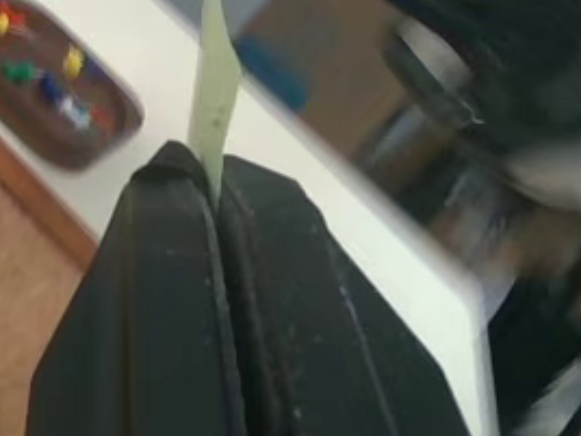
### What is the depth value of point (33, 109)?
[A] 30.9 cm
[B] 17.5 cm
A

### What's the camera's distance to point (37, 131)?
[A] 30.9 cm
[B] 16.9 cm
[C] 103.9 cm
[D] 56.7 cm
A

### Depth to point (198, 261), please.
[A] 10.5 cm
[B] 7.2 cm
B

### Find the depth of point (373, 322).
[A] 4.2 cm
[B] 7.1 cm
B

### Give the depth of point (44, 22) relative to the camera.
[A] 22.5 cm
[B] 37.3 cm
B

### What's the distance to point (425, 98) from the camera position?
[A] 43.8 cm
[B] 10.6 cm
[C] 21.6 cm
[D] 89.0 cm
C

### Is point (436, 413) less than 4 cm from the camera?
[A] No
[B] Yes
A

